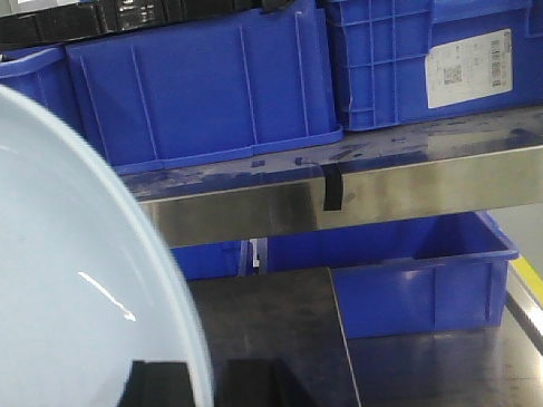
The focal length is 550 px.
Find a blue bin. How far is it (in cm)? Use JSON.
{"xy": [233, 86], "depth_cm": 73.1}
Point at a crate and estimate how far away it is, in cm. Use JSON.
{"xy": [414, 60], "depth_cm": 70.8}
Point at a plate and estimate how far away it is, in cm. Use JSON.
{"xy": [12, 279], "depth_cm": 14.8}
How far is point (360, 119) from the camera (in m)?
0.74
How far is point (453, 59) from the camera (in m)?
0.69
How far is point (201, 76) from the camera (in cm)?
73.0
